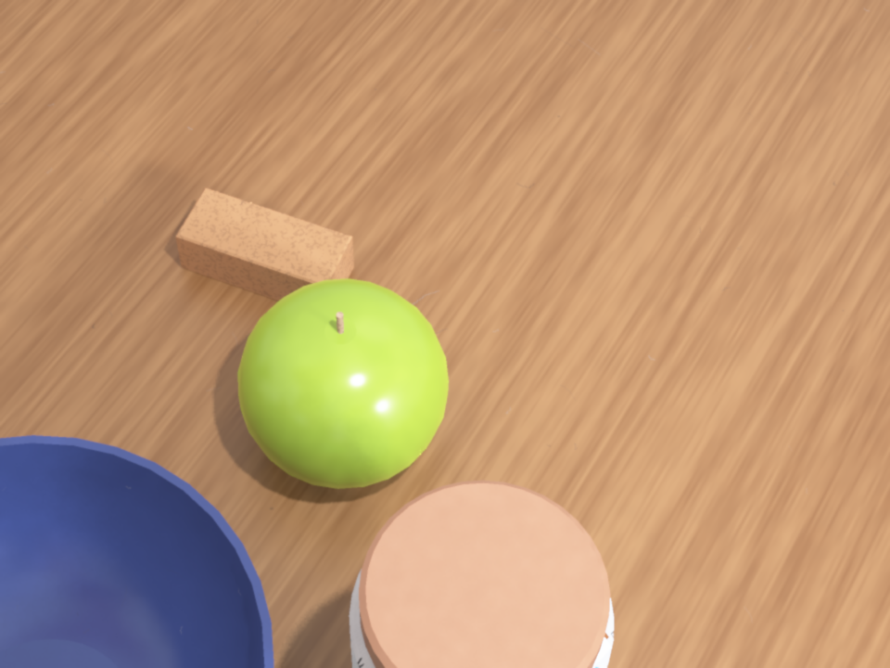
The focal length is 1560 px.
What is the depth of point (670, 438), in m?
0.605
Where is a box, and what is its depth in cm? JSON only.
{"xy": [260, 247], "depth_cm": 62.1}
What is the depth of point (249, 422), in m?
0.558
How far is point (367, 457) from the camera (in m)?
0.546
